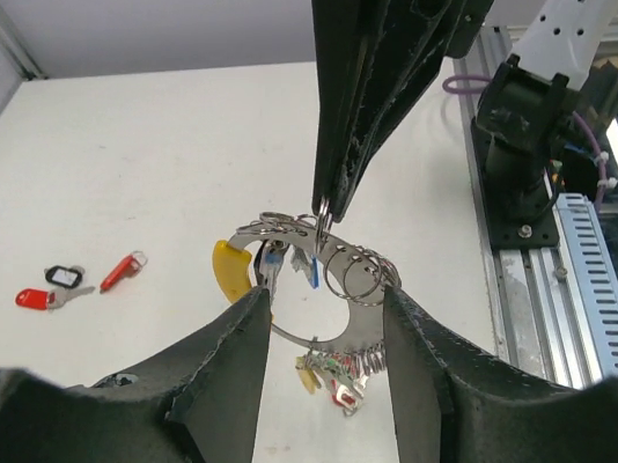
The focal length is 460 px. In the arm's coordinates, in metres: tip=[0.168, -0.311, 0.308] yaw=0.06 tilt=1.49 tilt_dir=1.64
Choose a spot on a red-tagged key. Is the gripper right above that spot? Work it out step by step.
Red-tagged key: pixel (127, 267)
Spot straight below the gripper: (373, 457)
Gap right in the picture ≈ -0.268 m
Gap up in the picture ≈ 0.195 m
Picture right, in the arm's axes = (cos(yaw), sin(yaw)) = (cos(0.06), sin(0.06)) = (0.998, 0.060)
Picture up, in the arm's axes = (-sin(yaw), cos(yaw)) = (-0.060, 0.998)
Move = gap right × picture right + gap up × picture up = -0.268 × (0.998, 0.060) + 0.195 × (-0.060, 0.998) = (-0.279, 0.179) m
Target = tip + move = (0.168, -0.311) + (-0.279, 0.179) = (-0.111, -0.132) m
Distance to move = √((-0.279)² + 0.179²) = 0.331 m
Lined up (within 0.02 m)? 0.331 ≥ 0.02, so no
